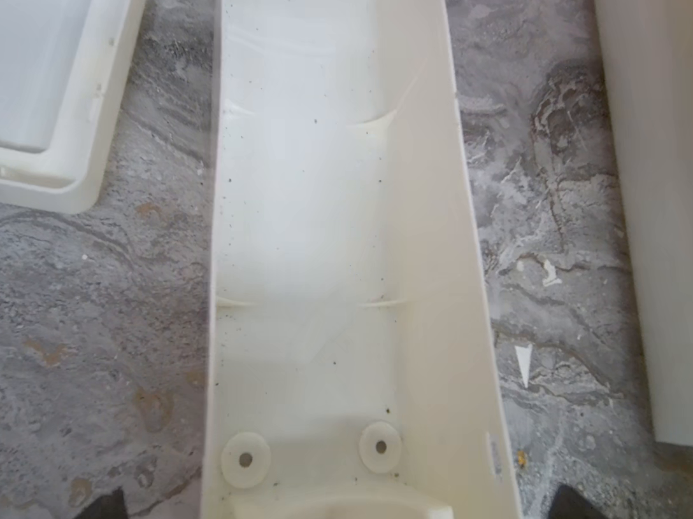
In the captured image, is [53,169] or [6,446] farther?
[53,169]

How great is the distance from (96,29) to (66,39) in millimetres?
13

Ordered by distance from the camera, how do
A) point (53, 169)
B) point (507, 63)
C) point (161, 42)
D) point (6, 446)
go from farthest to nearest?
point (507, 63), point (161, 42), point (53, 169), point (6, 446)

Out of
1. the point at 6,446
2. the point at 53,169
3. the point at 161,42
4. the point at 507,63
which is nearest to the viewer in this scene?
the point at 6,446

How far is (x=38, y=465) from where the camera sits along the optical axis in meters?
0.141

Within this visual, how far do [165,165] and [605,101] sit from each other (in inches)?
10.34

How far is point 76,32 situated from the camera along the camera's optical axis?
185mm

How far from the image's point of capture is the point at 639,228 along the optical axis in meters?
0.229

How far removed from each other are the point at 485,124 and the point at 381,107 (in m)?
0.062

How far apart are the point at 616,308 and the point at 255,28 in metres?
0.232

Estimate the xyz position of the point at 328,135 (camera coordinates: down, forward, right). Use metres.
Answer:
(-0.056, 0.208, -0.009)

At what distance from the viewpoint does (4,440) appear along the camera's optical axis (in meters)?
0.141

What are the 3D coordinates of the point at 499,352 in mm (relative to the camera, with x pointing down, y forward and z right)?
(42, 205, 72)

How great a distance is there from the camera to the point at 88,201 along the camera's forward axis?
167 millimetres

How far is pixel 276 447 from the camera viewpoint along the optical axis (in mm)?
165

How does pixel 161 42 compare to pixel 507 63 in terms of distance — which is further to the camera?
pixel 507 63

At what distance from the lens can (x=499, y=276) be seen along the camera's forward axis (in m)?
0.216

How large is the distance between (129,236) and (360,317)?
10.1cm

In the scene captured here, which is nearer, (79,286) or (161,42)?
(79,286)

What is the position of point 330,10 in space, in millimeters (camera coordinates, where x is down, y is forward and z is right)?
(-124, 229, -9)

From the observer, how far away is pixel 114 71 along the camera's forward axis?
17.5cm

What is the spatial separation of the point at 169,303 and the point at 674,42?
0.268m

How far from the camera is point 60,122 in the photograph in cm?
17.1
